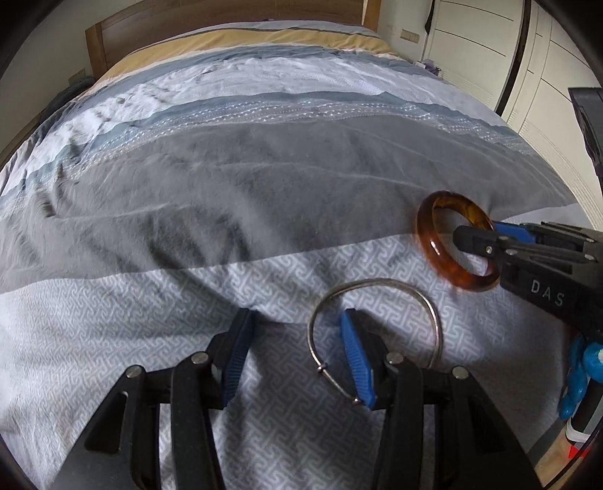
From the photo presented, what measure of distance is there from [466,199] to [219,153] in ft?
0.612

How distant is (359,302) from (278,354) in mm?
43

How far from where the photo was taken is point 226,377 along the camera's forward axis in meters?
0.065

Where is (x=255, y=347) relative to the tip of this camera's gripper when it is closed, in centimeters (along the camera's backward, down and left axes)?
(4.2, 0.4, 1.7)

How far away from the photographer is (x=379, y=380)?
6.3cm

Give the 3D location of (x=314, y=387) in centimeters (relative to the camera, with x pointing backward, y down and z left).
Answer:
(-8.1, 5.3, -0.7)

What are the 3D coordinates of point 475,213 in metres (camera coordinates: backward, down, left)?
(-0.132, -0.029, -0.131)

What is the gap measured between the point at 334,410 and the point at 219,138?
0.199 meters

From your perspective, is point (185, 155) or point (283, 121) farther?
point (283, 121)

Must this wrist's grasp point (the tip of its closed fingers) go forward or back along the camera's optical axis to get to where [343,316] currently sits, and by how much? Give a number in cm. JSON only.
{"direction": "back", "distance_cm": 3.4}

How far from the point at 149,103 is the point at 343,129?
1.048ft

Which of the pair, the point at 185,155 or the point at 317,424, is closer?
the point at 317,424

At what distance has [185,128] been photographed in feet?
0.609

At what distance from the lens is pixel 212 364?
68mm

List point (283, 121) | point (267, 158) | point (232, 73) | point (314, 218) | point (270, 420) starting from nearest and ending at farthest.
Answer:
point (270, 420)
point (314, 218)
point (267, 158)
point (283, 121)
point (232, 73)

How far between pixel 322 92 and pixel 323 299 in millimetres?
288

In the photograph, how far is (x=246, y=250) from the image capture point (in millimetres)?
109

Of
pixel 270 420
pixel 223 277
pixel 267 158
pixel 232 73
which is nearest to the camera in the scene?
pixel 270 420

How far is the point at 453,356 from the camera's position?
0.286 ft

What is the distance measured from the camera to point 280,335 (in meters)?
0.091

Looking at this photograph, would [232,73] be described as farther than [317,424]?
Yes

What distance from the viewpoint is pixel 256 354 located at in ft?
0.285

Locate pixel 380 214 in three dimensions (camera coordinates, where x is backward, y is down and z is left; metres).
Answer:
(-0.128, -0.023, -0.048)

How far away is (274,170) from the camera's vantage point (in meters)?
0.143

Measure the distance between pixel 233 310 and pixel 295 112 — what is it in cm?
20.4

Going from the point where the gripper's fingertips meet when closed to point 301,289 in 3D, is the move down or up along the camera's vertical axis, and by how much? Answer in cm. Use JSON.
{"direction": "up", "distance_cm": 1.9}

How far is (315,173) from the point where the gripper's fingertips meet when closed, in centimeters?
8.8
